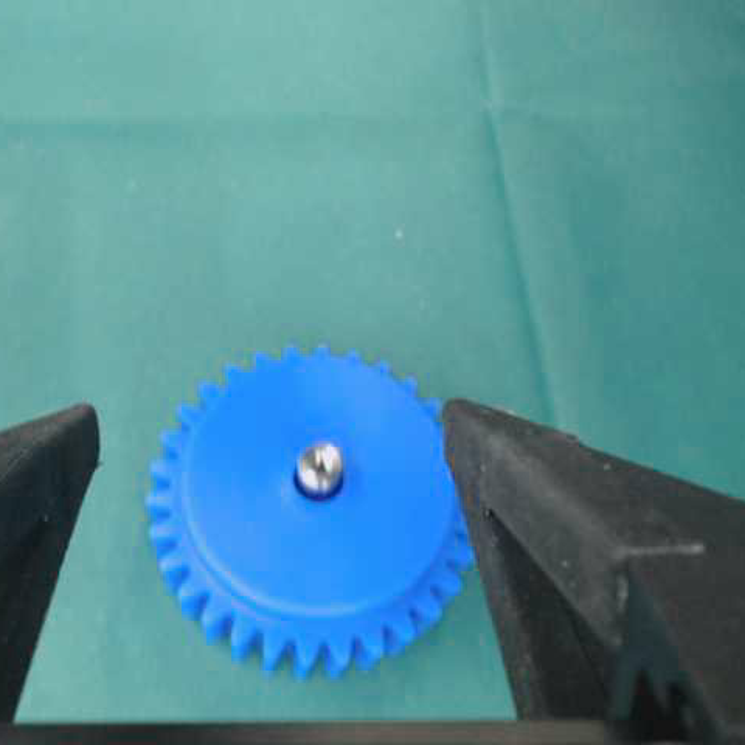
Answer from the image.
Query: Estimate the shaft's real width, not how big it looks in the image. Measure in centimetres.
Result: 1.2
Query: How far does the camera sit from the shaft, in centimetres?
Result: 26.5
